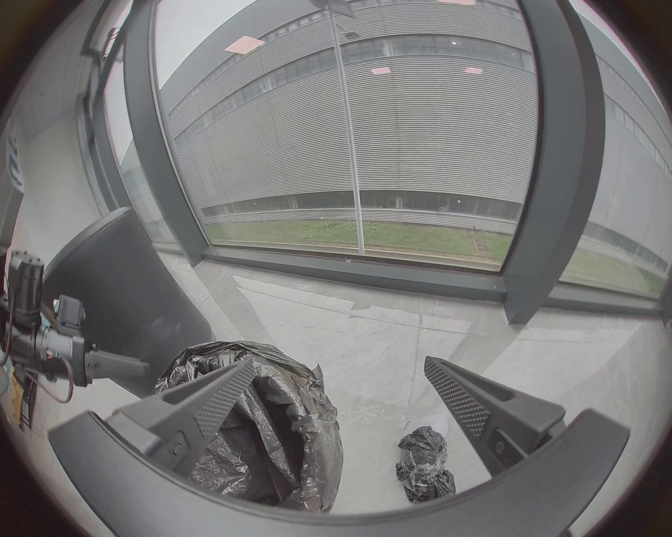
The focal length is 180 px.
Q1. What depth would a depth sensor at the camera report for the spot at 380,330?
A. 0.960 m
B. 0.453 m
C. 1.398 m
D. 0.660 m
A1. B

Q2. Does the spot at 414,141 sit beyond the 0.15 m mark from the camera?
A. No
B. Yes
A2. B

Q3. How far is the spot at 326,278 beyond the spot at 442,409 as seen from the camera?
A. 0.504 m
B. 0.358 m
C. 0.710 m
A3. B

